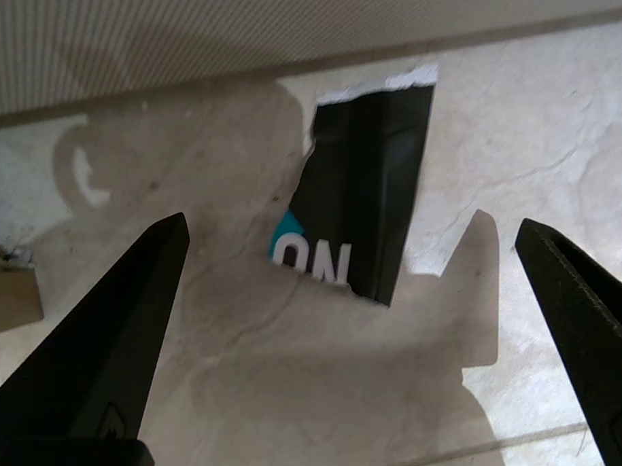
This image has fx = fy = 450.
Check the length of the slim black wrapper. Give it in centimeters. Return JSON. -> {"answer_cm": 5.3}
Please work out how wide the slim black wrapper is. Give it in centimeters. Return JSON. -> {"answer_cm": 3.3}
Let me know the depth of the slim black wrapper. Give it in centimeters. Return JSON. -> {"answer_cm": 12.6}
